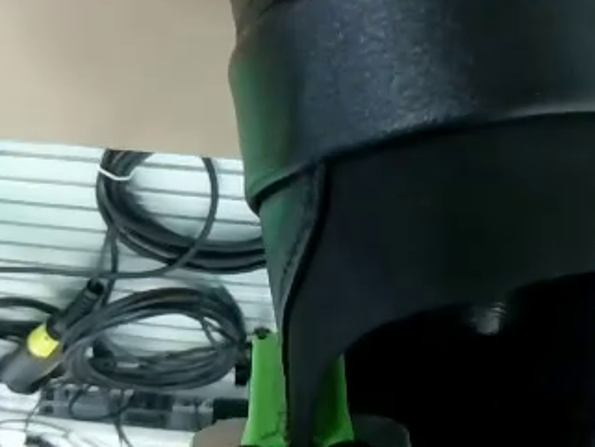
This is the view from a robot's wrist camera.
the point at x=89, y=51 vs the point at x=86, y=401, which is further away Of the point at x=89, y=51 and the point at x=86, y=401, the one farther from the camera is the point at x=86, y=401.
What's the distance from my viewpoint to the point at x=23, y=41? The distance from the camera to the point at x=23, y=41 is 26.7 centimetres.
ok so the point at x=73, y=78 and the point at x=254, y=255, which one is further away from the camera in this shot Checking the point at x=73, y=78 against the point at x=254, y=255, the farther from the camera turns out to be the point at x=254, y=255.
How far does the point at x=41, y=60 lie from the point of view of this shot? From the viewpoint of this photo, the point at x=41, y=60 is 27.3 centimetres away.
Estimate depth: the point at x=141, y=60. Measured from the camera, the point at x=141, y=60 is 27.4 centimetres away.
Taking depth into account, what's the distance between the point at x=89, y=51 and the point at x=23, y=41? From the point at x=89, y=51 to the point at x=23, y=41 it is 3.1 centimetres.
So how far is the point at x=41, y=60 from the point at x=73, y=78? distance from the point at x=41, y=60 to the point at x=73, y=78 is roughly 1.7 centimetres
